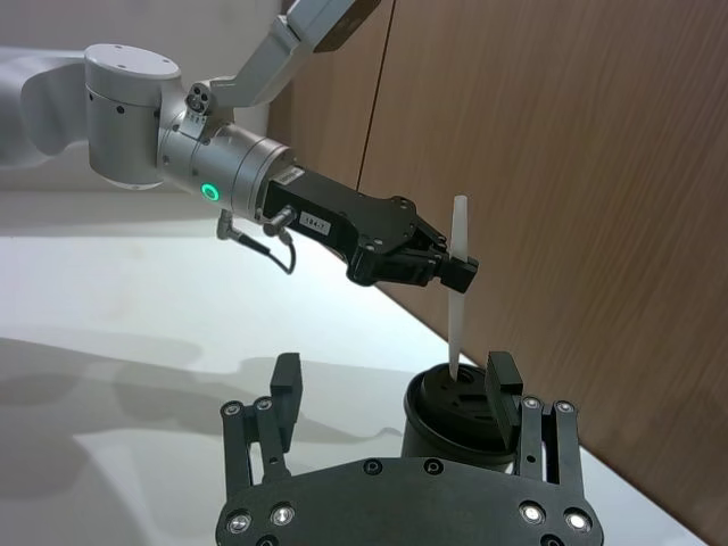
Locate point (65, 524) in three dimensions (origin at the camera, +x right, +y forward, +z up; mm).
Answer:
(-206, 306, -174)

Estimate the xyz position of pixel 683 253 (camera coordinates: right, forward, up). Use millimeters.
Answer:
(263, 366, 17)

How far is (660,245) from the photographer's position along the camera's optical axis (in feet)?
1.24

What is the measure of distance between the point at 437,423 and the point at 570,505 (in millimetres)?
198

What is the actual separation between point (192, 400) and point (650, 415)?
16.45 inches

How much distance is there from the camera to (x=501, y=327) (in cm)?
52.6

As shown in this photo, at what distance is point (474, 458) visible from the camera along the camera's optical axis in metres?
0.28

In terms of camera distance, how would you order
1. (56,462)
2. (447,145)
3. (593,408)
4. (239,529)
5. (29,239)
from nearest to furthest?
(239,529), (56,462), (593,408), (447,145), (29,239)

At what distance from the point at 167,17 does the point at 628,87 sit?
2.516 feet

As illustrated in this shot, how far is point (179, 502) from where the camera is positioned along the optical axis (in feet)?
1.09

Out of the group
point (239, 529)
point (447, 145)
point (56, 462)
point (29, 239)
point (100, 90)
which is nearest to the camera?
point (239, 529)

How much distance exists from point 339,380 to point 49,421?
26.5 cm

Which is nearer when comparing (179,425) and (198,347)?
(179,425)

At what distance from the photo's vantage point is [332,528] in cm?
10.5

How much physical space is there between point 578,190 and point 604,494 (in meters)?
0.28

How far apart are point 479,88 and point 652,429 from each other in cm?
39.2

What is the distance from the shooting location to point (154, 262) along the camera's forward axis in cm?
67.5

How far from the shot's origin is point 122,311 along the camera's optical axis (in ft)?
1.80

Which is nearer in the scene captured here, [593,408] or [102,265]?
[593,408]

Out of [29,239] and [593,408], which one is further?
[29,239]

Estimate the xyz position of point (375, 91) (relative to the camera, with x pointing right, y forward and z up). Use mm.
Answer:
(19, 686, 279)

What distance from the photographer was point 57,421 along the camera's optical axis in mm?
385

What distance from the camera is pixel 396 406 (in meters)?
0.45
